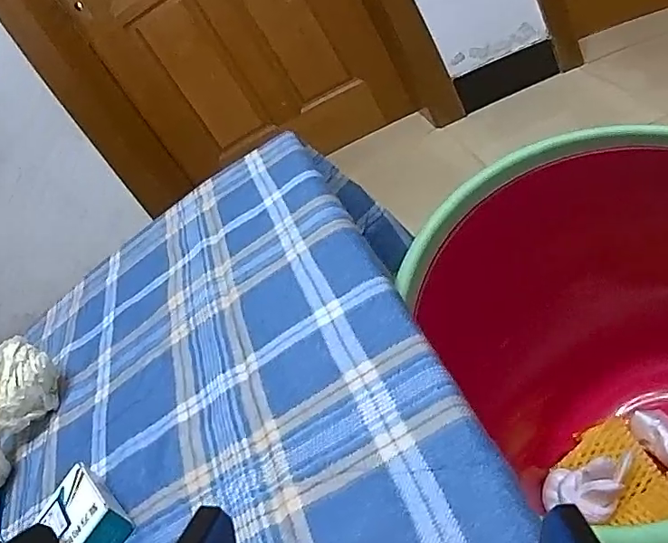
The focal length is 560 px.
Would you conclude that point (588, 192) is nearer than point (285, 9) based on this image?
Yes

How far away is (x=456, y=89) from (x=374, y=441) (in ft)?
5.186

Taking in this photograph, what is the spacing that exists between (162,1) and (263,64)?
1.292 feet

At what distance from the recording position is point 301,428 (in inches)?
8.48

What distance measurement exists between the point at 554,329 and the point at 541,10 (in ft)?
4.853

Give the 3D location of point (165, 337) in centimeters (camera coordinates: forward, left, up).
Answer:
(32.8, 10.4, -3.7)

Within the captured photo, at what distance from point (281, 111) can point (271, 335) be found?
1620 mm

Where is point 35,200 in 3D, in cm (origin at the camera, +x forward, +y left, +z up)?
(153.5, 91.6, 25.3)

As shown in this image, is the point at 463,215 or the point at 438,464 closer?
the point at 438,464

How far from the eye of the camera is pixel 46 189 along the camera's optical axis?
1.529 m

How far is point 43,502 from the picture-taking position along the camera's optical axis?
0.276 metres

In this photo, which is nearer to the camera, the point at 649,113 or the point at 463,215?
the point at 463,215

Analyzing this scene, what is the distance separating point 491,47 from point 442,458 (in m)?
1.618

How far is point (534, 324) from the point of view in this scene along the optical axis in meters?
0.363

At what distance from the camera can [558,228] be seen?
1.088 ft

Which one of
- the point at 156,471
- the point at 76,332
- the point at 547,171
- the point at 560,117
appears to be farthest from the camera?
the point at 560,117

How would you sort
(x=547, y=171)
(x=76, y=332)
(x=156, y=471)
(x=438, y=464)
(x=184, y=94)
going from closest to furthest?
1. (x=438, y=464)
2. (x=156, y=471)
3. (x=547, y=171)
4. (x=76, y=332)
5. (x=184, y=94)

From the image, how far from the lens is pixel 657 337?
1.225 feet

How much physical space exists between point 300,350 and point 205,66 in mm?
1629

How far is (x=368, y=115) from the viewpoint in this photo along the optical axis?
5.948 feet

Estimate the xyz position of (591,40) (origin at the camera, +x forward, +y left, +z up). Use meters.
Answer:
(1.691, -0.866, 0.854)

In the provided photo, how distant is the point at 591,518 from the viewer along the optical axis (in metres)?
0.320

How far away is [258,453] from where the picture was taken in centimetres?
21.7
